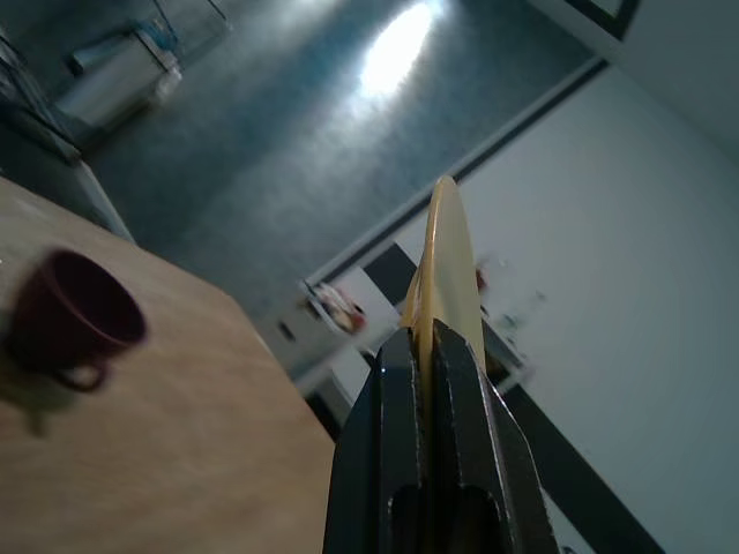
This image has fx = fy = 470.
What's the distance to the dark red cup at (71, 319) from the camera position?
The dark red cup at (71, 319) sits about 31.6 cm away.
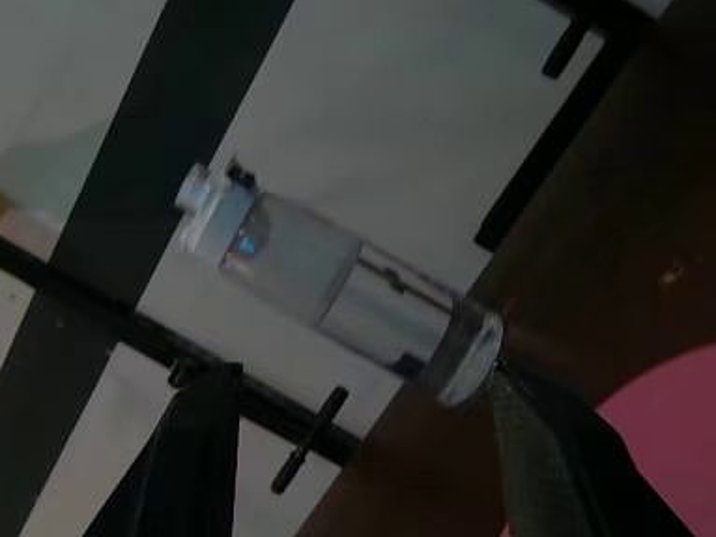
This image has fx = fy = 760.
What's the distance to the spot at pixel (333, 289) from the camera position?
The spot at pixel (333, 289) sits about 52.6 cm away.
